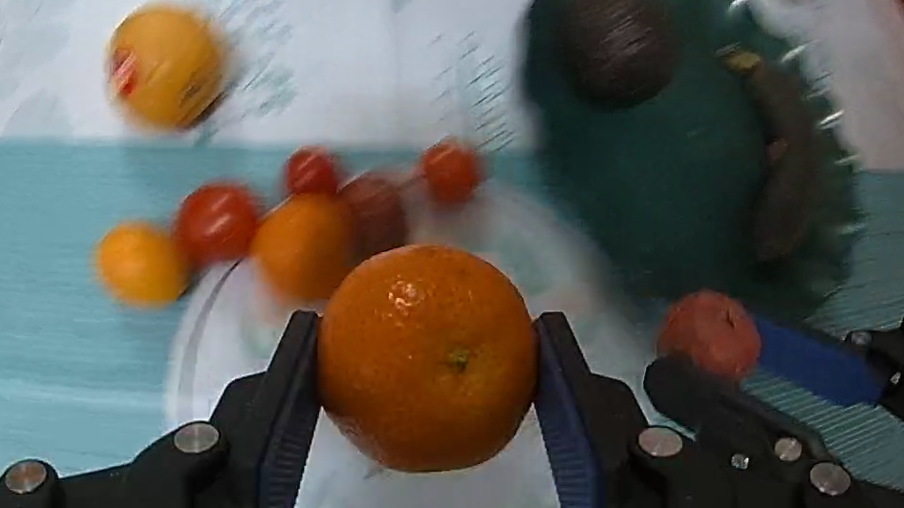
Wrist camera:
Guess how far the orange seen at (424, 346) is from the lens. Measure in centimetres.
I'd estimate 10 cm.

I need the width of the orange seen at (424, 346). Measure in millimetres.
Roughly 40 mm.

